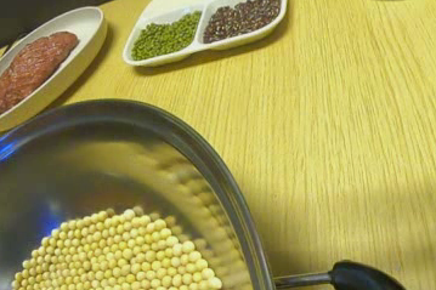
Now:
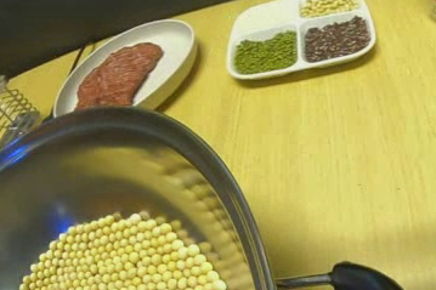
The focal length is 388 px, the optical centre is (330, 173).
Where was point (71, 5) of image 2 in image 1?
out of view
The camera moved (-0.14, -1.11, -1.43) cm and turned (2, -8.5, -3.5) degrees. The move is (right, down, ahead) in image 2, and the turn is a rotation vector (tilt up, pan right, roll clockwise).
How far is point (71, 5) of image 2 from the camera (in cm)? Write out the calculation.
In image 1: out of view, so can't triangulate
Estimated depth ≈ 43.5 cm
